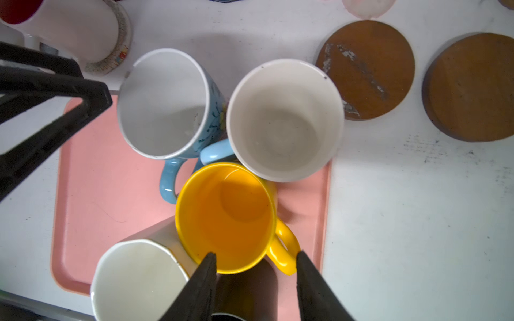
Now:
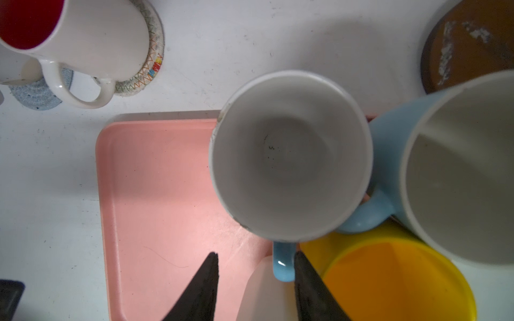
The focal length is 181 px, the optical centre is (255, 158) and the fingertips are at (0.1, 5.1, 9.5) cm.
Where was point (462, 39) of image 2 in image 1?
[337, 56]
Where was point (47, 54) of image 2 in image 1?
[29, 30]
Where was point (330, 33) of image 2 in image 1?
[252, 44]
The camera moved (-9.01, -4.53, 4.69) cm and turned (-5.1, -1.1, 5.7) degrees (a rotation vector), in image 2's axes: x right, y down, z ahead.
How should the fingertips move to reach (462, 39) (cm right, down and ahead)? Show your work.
Match in image 1: (337, 56)
Lens distortion: small
With the camera's turn undone = (337, 56) rotated by (5.1, 1.1, -5.7) degrees = (334, 24)
Disparity in x = 334 - 462 = -128 px
Pixels from centre = 334 - 255 = 79 px
Depth = (focal length × move right - pixels from centre × move ahead) / disparity = (181 × (-9.01) - 79 × 4.69) / (-128) = (-1630.81 - 370.51) / (-128) = -2001.32 / (-128) = 15.6 cm
Right of the camera ≈ 18.0 cm
Down from the camera ≈ -9.6 cm
Offset = (right, down, depth) - fingertips = (18.0, -9.6, 15.6) - (0.1, 5.1, 9.5) = (17.9, -14.7, 6.1) cm
Is that point where the fingertips would close? no
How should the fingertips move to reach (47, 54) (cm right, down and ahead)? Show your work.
Match in image 1: (29, 30)
Lens distortion: small
With the camera's turn undone = (29, 30) rotated by (5.1, 1.1, -5.7) degrees = (11, 33)
Disparity in x = 11 - 47 = -36 px
Pixels from centre = 11 - 255 = -244 px
Depth = (focal length × move right - pixels from centre × move ahead) / disparity = (181 × (-9.01) - (-244) × 4.69) / (-36) = (-1630.81 - (-1144.36)) / (-36) = -486.45 / (-36) = 13.5 cm
Right of the camera ≈ -15.7 cm
Down from the camera ≈ -7.3 cm
Offset = (right, down, depth) - fingertips = (-15.7, -7.3, 13.5) - (0.1, 5.1, 9.5) = (-15.8, -12.4, 4.0) cm
Is that point where the fingertips would close? no
